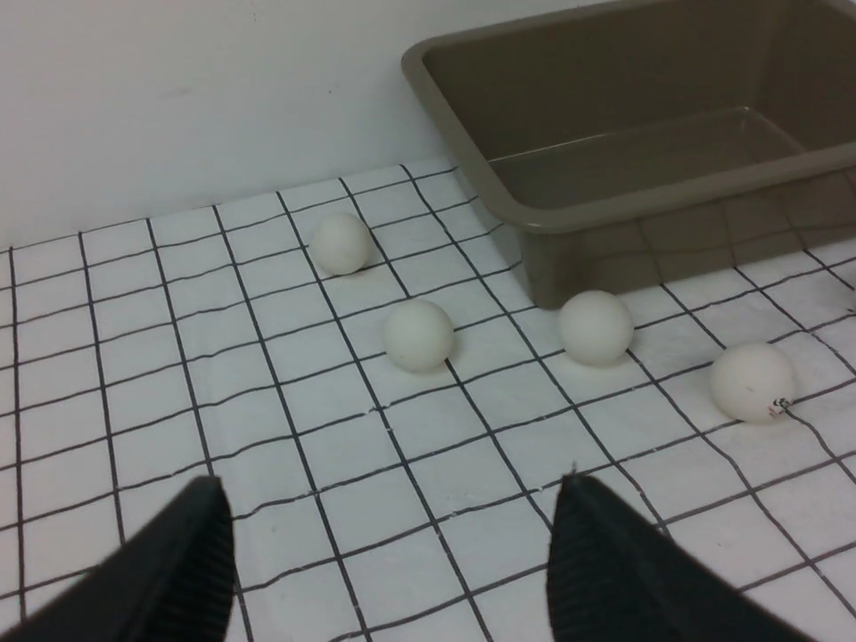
- the ball located at (594, 317) span across (mm): 39
